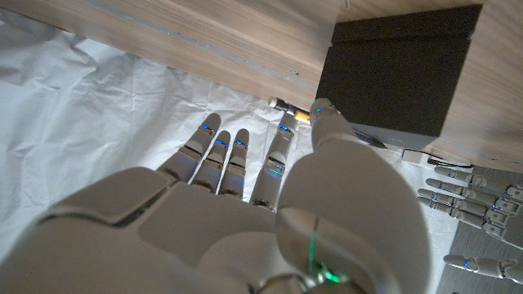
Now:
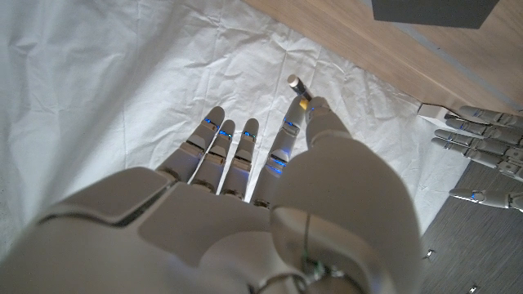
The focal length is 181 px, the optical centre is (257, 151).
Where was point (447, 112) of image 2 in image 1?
[428, 158]
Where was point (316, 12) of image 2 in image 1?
[290, 96]
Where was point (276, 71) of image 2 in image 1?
[262, 139]
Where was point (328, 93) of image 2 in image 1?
hidden
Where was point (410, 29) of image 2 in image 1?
hidden
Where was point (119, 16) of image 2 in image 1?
[115, 111]
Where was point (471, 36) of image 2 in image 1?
hidden
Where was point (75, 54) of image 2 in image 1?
[71, 148]
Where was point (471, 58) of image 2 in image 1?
hidden
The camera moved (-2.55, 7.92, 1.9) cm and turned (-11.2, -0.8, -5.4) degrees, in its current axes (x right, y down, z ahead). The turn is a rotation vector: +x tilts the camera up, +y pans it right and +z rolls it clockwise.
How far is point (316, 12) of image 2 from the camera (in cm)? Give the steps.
In image 1: (290, 96)
Lens distortion: small, but non-square pixels can throw off triangulation
Depth ≈ 39.5 cm
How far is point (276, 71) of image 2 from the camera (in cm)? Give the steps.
In image 1: (262, 139)
Lens distortion: small, but non-square pixels can throw off triangulation
Depth ≈ 55.2 cm
